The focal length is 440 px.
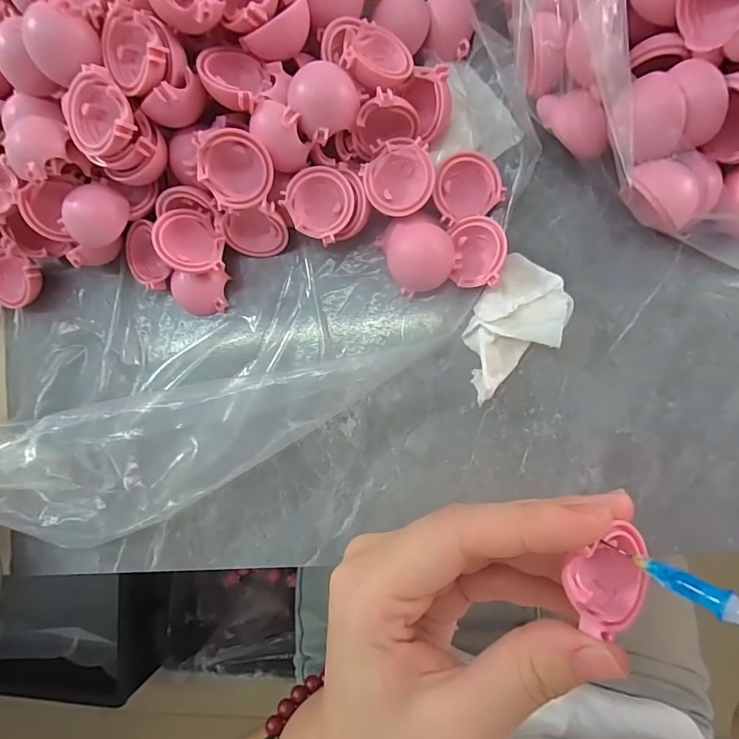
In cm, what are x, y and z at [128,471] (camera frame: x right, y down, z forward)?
(-10.5, 4.4, 19.0)

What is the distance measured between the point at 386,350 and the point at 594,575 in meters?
0.118

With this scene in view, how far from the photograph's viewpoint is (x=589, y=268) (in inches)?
7.60

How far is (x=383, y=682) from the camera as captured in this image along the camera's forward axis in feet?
0.424

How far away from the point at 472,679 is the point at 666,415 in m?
0.133

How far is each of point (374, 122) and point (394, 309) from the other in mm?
82

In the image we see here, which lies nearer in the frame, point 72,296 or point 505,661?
point 505,661

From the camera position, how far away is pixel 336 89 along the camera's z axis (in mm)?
175

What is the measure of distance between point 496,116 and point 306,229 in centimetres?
10.0

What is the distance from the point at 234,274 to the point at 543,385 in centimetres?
15.6

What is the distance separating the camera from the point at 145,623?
2.651ft

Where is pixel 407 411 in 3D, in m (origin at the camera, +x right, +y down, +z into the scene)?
(0.018, 0.019, 0.202)

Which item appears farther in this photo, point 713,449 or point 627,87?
point 713,449

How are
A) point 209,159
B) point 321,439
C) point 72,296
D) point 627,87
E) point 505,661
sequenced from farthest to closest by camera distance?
1. point 72,296
2. point 321,439
3. point 209,159
4. point 627,87
5. point 505,661

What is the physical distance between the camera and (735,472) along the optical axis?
0.594 ft

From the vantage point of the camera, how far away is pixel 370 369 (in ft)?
0.670

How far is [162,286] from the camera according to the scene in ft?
0.694

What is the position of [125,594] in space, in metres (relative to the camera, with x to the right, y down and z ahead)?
(-0.428, 0.395, 0.768)

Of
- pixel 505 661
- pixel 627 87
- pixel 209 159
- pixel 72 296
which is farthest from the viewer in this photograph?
pixel 72 296

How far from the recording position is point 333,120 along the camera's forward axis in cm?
17.7

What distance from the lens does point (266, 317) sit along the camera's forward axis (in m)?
0.212

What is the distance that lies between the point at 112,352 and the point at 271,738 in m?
0.191
